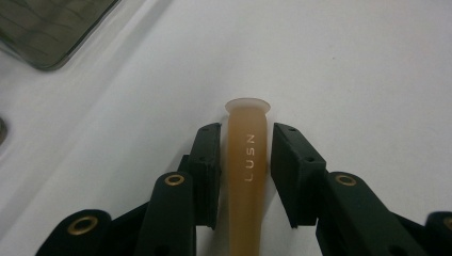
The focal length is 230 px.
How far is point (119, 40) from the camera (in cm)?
13.5
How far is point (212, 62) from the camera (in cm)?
13.1
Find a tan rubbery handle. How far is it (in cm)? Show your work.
Pixel: (245, 203)
Edges: (227, 177), (265, 177)
Apparent size = 265 - 227 = 38 px
Actual size ≈ 1.4 cm
Depth = focal length × actual size / apparent size = 230 × 1.4 / 38 = 8.5 cm
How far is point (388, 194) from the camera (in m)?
0.108
